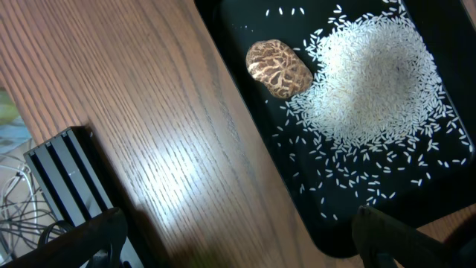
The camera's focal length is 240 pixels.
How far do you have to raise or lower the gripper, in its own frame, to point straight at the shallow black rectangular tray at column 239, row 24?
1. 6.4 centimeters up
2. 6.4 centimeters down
1
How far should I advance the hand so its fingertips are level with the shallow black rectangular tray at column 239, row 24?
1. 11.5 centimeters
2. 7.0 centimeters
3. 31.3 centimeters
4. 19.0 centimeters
4
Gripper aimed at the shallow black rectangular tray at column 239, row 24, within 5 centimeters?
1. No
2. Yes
1
